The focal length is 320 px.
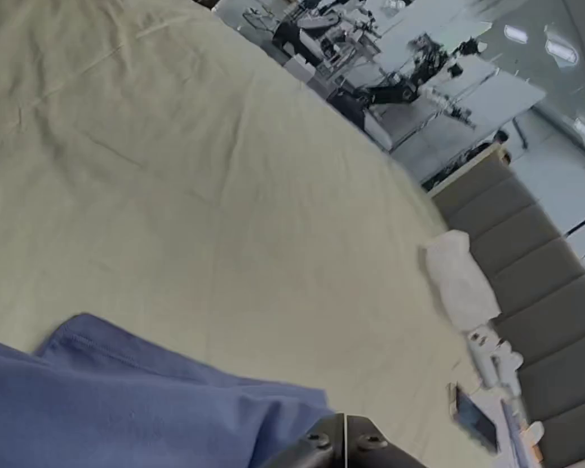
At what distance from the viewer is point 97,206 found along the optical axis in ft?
0.699

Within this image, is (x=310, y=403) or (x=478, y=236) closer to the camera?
(x=310, y=403)

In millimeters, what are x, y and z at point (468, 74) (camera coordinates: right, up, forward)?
(1979, 2000, 3166)

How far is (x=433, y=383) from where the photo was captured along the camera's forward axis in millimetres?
375

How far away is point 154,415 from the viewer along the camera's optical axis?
14.6cm

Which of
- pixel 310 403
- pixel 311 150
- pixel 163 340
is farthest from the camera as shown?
pixel 311 150

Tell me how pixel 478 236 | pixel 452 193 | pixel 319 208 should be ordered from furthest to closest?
pixel 452 193
pixel 478 236
pixel 319 208

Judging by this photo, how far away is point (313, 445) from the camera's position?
0.077 meters

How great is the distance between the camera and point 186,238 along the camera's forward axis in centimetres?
25.6

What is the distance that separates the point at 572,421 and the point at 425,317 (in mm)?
549

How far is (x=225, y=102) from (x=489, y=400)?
27.57 inches

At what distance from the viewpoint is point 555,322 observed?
636 mm

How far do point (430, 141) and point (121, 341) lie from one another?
345.9cm

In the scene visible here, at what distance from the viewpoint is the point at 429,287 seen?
0.583m

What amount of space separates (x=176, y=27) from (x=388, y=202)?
1.986 feet

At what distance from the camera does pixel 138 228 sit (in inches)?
9.04

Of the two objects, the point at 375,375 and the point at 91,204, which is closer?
the point at 91,204

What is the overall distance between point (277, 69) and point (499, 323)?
97.1 cm

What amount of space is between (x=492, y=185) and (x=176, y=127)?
1.101m

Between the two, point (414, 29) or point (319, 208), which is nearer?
point (319, 208)

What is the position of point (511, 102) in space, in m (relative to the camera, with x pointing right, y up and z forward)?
(1.944, 1.312, 2.356)

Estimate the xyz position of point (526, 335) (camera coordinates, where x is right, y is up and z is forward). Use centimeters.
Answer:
(64.7, -27.0, 69.4)

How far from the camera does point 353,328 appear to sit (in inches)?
13.16
